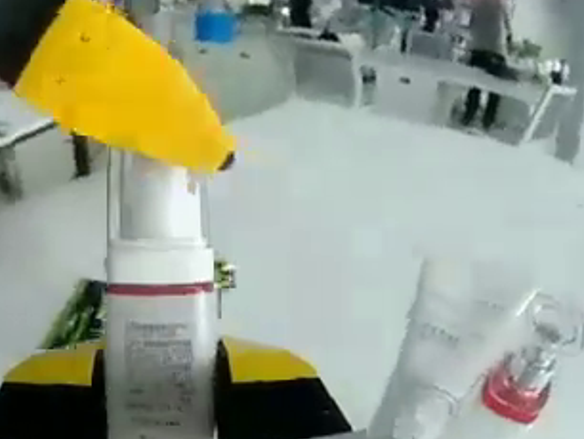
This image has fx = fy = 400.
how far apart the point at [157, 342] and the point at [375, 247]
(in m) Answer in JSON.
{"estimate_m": 0.455}
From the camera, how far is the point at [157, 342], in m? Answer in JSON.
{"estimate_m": 0.099}
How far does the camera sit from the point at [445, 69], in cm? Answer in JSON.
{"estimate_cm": 259.9}
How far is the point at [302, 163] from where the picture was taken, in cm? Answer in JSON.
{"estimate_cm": 78.2}
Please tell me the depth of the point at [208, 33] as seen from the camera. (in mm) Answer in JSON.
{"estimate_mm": 2872}
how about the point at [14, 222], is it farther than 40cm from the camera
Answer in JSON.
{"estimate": true}
